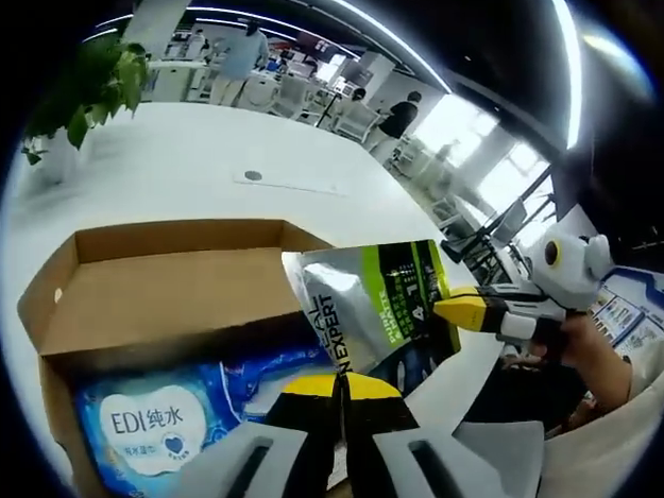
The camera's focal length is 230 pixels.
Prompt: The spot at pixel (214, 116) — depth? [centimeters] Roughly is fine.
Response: 60 cm

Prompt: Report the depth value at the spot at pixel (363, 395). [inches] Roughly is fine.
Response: 3 in

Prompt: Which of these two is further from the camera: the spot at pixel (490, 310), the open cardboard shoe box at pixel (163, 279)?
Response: the open cardboard shoe box at pixel (163, 279)

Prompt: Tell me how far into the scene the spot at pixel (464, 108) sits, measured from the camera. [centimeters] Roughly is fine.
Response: 353 cm

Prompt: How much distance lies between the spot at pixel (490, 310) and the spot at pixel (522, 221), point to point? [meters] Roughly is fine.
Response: 1.14 m

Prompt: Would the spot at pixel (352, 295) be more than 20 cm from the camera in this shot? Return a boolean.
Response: false

